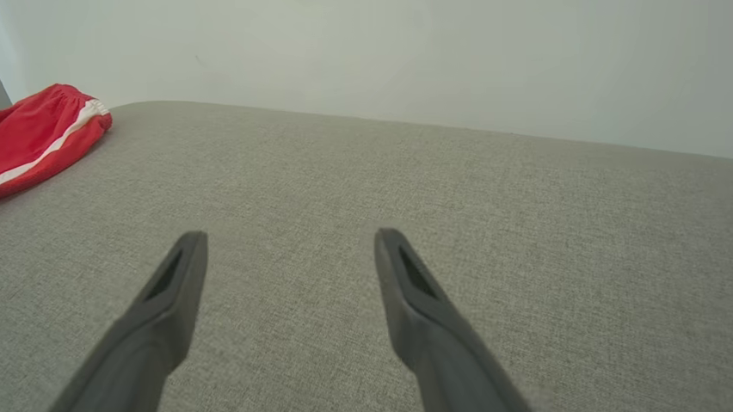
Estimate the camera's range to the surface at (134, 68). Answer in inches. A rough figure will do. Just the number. 29
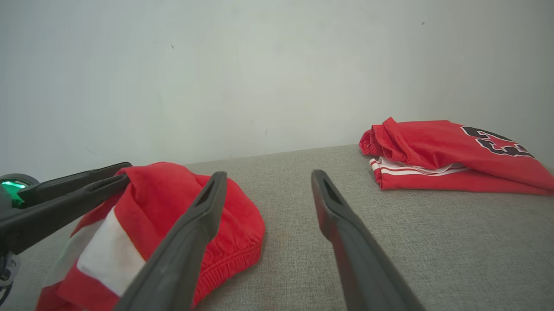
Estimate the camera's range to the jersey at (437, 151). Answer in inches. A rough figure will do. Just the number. 11
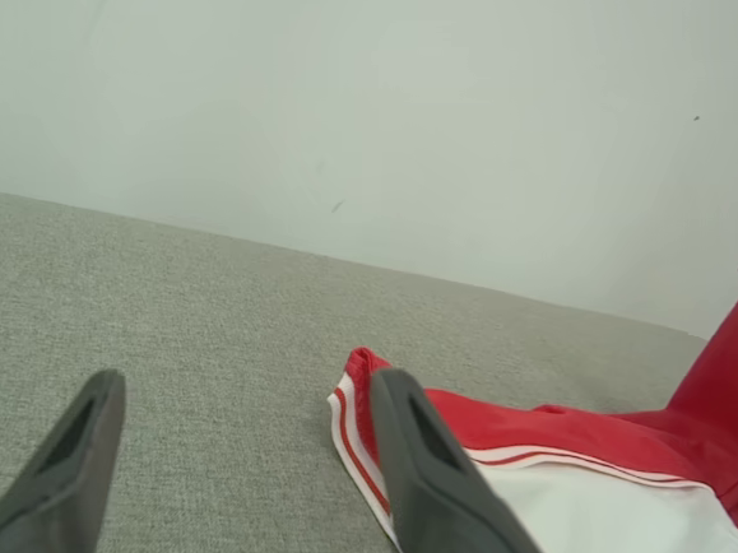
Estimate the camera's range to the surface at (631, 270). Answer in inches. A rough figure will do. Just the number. 33
